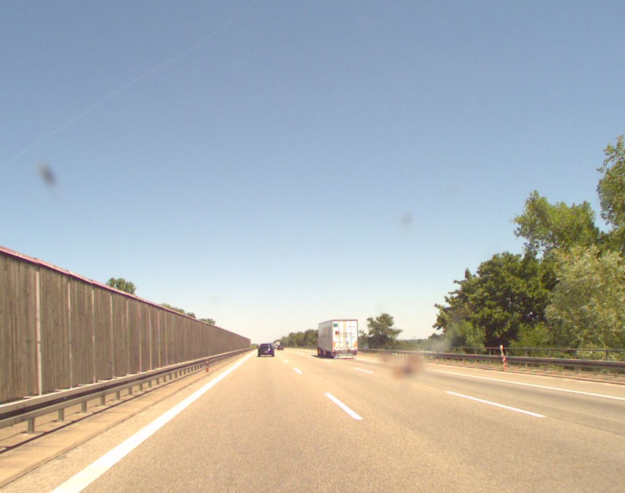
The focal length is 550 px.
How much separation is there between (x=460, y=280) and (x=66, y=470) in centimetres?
5410

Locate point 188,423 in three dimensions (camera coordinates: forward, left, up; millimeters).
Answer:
(10223, 2425, -3386)

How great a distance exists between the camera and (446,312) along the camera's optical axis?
57069mm

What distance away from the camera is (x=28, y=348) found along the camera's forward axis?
36.7 ft

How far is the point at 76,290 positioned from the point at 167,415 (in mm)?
5049

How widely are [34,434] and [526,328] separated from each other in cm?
3371

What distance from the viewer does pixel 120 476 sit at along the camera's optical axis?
5.99 m

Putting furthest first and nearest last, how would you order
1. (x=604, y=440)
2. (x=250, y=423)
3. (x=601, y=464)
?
(x=250, y=423) > (x=604, y=440) > (x=601, y=464)

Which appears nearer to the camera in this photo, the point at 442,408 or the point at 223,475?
the point at 223,475

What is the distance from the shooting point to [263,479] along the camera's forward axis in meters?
5.86

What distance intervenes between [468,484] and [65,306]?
11132 millimetres

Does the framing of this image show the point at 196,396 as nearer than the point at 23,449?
No

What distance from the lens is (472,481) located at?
5835 mm

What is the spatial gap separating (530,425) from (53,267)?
10.9m

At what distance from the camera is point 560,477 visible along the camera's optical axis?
601 cm

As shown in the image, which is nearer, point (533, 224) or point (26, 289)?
point (26, 289)

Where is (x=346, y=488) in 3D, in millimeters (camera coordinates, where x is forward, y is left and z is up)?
(5494, -348, -2481)

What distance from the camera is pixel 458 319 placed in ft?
176

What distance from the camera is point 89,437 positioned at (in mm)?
8389

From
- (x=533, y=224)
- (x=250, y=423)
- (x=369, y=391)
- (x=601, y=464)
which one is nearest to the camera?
(x=601, y=464)

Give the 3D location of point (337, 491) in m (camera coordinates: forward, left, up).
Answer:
(5.44, -0.25, -2.49)

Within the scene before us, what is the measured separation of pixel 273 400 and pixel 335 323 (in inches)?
1599

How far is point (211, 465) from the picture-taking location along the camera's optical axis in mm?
6578
